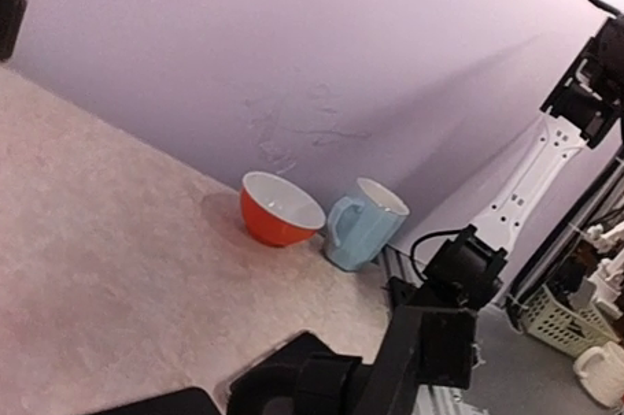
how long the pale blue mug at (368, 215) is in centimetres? Approx. 12.5 centimetres.
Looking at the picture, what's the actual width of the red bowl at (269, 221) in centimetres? Approx. 10.1 centimetres.
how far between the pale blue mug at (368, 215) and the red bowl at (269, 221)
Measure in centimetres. Approx. 12.7 centimetres.
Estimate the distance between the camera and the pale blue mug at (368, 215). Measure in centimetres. Approx. 60.8 centimetres.
